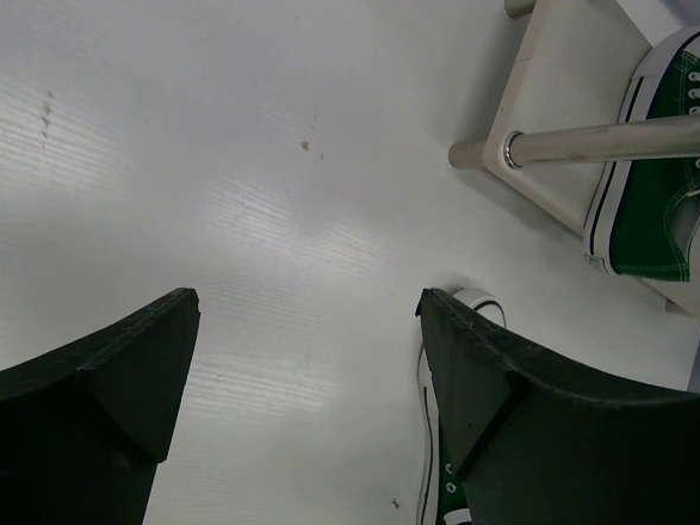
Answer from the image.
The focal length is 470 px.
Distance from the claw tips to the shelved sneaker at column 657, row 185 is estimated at three hundred ninety-two millimetres.
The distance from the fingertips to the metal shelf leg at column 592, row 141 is two hundred fifty-nine millimetres.
